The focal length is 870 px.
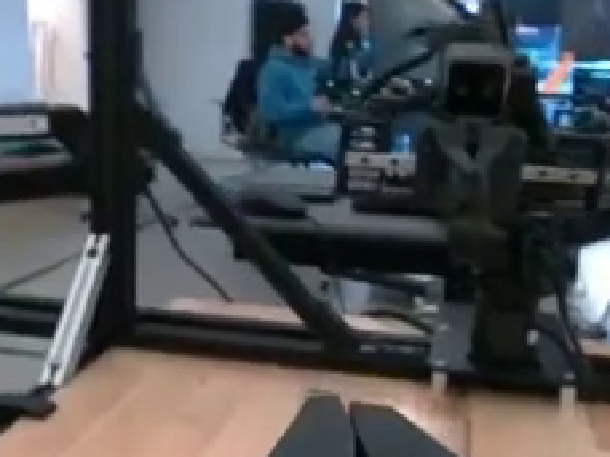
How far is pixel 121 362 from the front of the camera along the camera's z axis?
77.1cm

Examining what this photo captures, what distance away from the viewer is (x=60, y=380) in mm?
705

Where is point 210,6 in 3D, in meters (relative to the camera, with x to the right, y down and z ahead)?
(-0.597, -1.367, 5.474)

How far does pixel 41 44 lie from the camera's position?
576.9 centimetres

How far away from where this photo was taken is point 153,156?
820 millimetres

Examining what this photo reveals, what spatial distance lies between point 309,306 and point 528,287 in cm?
19.1

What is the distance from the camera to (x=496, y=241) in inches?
28.50

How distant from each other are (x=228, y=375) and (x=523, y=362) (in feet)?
0.842

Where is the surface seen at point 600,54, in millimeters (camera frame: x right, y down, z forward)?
(442, -259, 1343)

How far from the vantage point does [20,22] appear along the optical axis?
5.653 metres

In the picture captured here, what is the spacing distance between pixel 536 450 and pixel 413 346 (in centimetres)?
19.2

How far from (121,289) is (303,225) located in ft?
1.190

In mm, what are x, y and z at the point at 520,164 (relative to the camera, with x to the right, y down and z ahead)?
(143, -42, 593)

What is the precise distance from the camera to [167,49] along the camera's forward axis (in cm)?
551.1

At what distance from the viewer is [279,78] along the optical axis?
480.8cm

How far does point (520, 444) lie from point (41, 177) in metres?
0.510

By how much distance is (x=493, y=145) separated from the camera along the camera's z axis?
58.6 centimetres
